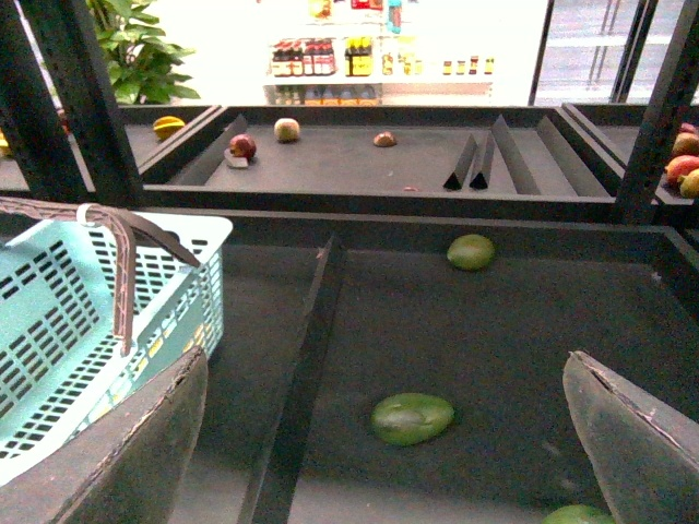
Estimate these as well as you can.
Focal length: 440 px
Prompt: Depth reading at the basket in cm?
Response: 63.2

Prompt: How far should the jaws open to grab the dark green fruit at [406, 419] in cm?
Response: 5.8

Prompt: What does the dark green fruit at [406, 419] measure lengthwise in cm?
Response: 9.7

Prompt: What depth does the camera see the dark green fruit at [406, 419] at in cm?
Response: 51.2

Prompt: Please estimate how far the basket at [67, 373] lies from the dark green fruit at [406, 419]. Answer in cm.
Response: 49.7

